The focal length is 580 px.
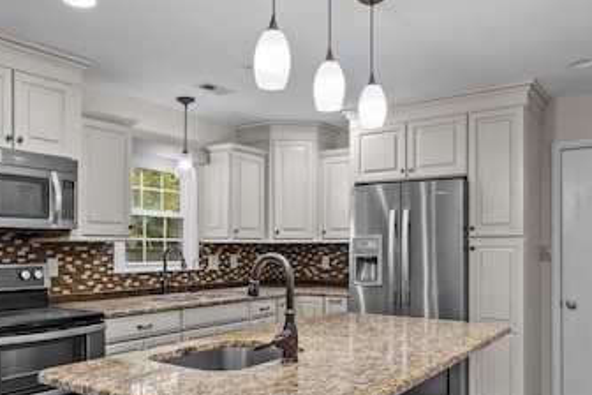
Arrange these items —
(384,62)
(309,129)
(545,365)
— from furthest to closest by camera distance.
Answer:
(309,129) → (545,365) → (384,62)

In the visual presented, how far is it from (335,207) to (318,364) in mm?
3308

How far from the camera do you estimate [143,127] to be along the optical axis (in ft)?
14.9

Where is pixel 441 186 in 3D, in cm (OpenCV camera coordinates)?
(102, -7, 432)

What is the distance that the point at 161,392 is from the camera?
59.2 inches

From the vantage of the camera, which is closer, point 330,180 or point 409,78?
point 409,78

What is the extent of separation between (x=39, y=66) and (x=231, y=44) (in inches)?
43.1

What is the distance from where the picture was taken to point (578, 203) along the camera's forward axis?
452 cm

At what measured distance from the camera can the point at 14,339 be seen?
267 centimetres

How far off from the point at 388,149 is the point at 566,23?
5.46 feet

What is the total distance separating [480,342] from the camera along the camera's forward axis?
2350 millimetres

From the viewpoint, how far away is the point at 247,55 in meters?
3.52

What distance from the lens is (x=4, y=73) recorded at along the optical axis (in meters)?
3.08

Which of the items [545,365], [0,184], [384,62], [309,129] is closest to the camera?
[0,184]

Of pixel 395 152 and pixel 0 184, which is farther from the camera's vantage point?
pixel 395 152

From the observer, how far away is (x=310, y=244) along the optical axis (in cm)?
556

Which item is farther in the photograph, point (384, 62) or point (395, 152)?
point (395, 152)

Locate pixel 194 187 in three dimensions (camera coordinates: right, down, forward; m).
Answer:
(-0.86, -0.08, 4.91)

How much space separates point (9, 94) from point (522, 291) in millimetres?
3469

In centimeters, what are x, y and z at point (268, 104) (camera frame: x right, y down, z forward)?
(-23, -72, 472)

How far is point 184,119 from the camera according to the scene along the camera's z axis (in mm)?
4894

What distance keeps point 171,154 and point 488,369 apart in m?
2.91

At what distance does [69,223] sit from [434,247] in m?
2.51
